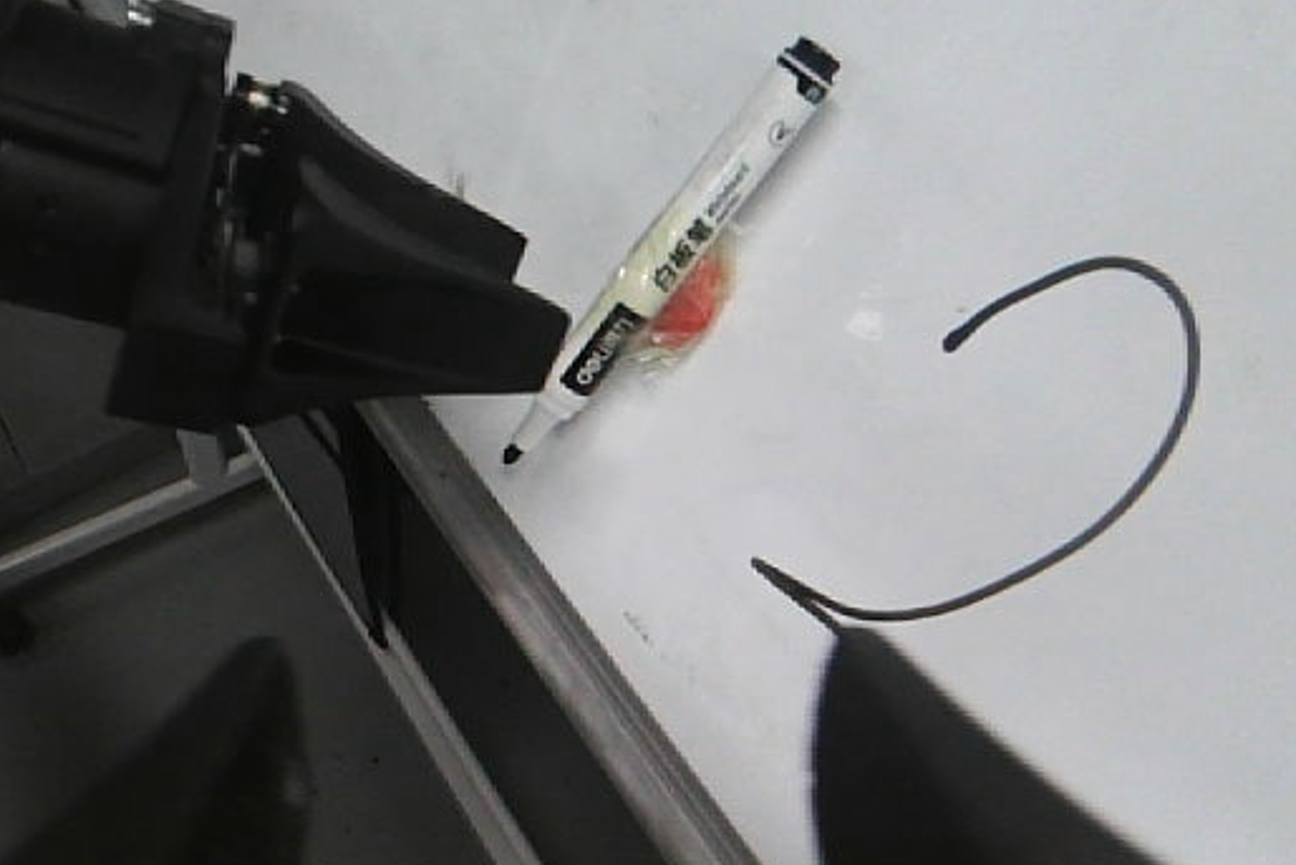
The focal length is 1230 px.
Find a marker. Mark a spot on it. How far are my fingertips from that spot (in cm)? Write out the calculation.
Where the fingertips would meet: at (576, 722), depth ~ 11.7 cm
Marker: at (787, 99), depth ~ 30.4 cm
Ahead = object depth - fingertip depth = 30.4 - 11.7 = 18.7 cm
Right of the fingertips ~ 5.3 cm
Down from the fingertips ~ -10.3 cm
Total distance = sqrt(ahead**2 + right**2 + down**2) = sqrt(18.7**2 + 5.3**2 + (-10.3)**2) = 22.0 cm
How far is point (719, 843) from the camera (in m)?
0.308
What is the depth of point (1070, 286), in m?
0.276
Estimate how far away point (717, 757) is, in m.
0.313
